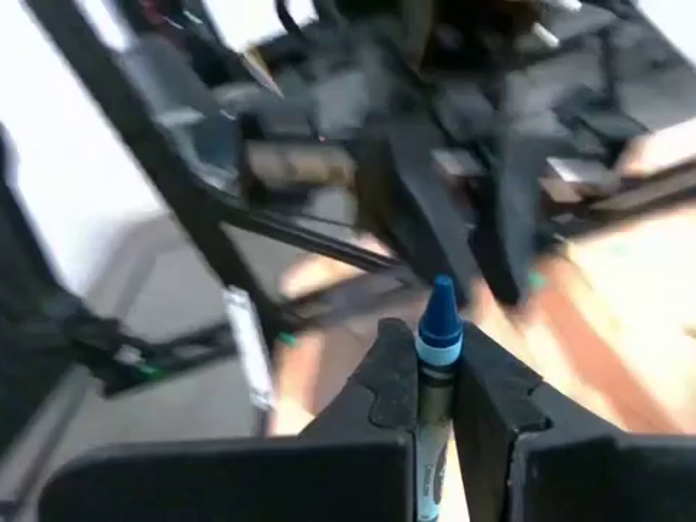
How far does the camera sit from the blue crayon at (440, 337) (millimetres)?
83
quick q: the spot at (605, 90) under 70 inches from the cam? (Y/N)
N
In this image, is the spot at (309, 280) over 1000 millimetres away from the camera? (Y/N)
N
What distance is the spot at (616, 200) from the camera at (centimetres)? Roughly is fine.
62
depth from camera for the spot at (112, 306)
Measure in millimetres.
2925
